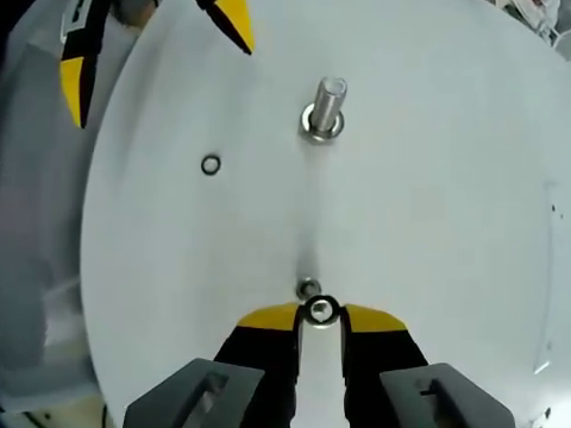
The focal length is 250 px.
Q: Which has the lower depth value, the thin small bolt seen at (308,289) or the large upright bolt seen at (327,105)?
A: the large upright bolt
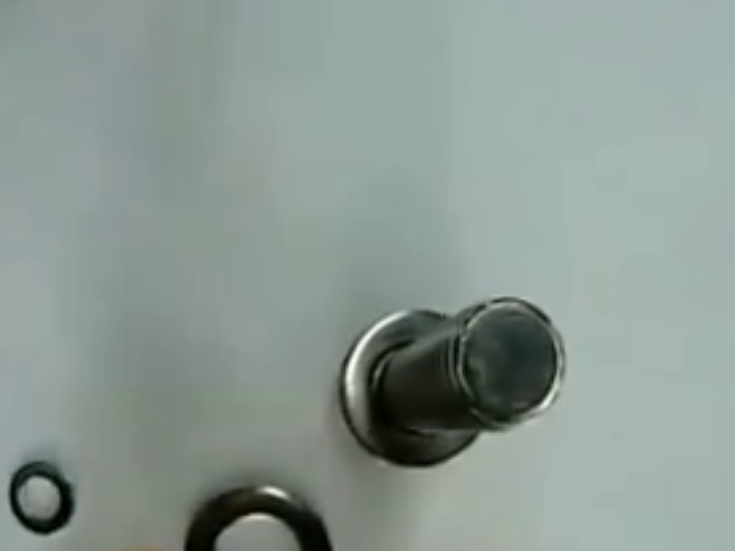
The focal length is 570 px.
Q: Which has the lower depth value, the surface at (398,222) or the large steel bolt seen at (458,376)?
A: the large steel bolt seen at (458,376)
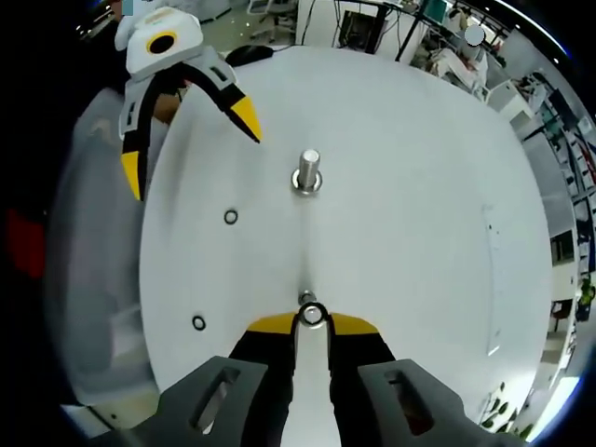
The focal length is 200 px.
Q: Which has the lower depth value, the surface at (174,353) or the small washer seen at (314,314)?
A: the small washer seen at (314,314)
